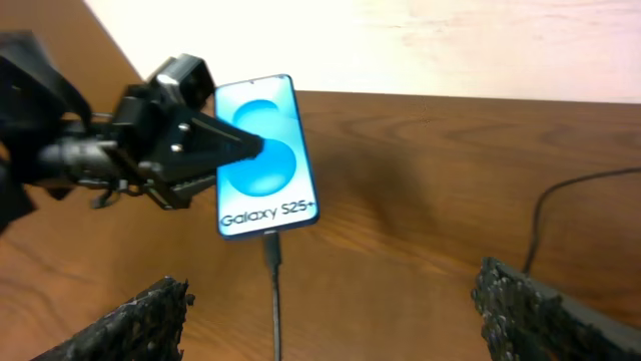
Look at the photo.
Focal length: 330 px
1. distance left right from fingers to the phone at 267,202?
3.7 cm left, approximately.
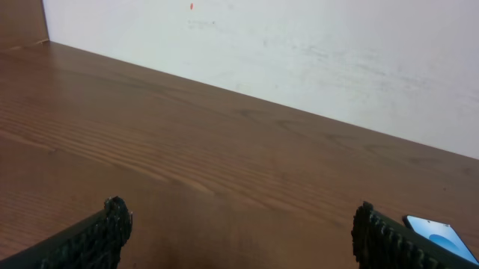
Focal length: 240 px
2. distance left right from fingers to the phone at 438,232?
28.7 cm right, approximately.
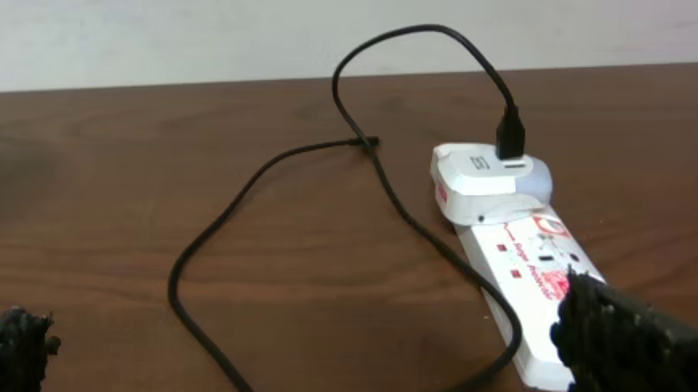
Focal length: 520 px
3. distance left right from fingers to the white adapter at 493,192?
13.2 cm right, approximately.
